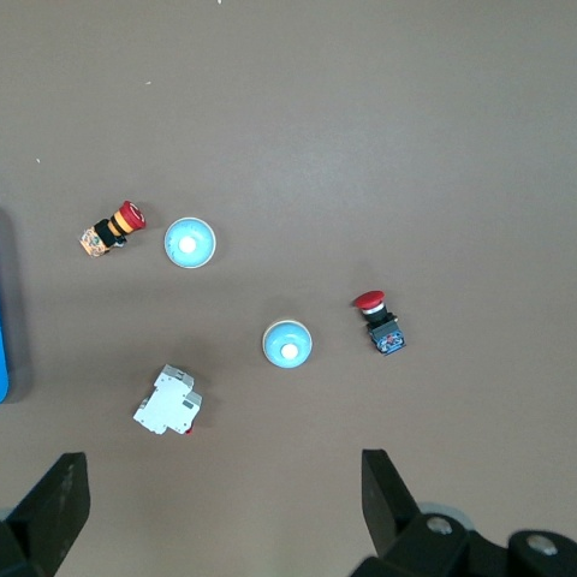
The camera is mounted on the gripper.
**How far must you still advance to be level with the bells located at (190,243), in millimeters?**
about 406 mm

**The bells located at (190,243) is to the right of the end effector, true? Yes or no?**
no

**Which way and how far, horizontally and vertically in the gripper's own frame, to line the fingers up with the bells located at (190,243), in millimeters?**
63 mm to the left, 70 mm up

